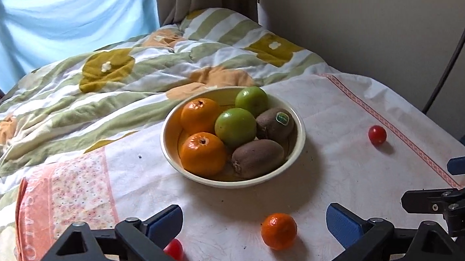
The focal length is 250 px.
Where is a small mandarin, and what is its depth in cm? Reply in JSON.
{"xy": [279, 231], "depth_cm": 23.5}
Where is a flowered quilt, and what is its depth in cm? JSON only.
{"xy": [127, 68], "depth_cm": 77.5}
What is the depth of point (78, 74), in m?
0.788
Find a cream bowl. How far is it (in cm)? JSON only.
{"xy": [293, 160], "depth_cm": 29.2}
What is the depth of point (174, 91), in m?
0.726
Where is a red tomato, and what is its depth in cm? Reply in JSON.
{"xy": [377, 135], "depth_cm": 35.4}
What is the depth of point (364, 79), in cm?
47.2
